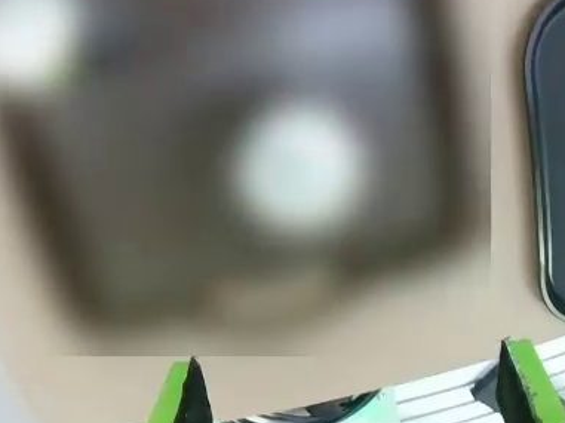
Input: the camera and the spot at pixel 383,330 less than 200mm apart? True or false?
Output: false
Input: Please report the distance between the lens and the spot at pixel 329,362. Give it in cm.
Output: around 40.3cm
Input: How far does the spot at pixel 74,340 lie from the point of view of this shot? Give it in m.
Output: around 0.385m
